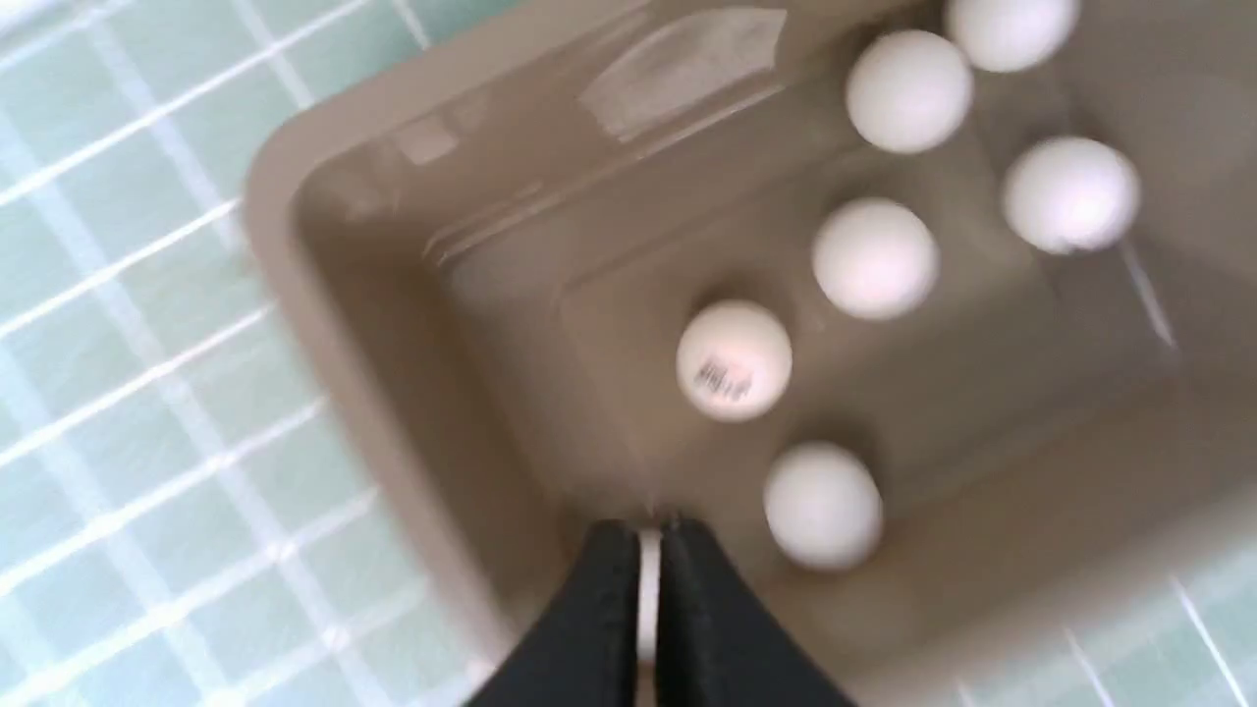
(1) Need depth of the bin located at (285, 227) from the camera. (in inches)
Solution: 9.0 in
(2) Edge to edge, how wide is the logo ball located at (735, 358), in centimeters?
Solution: 4.0 cm
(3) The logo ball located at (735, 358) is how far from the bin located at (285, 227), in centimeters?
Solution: 14.4 cm
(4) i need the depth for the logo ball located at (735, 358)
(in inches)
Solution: 11.6 in
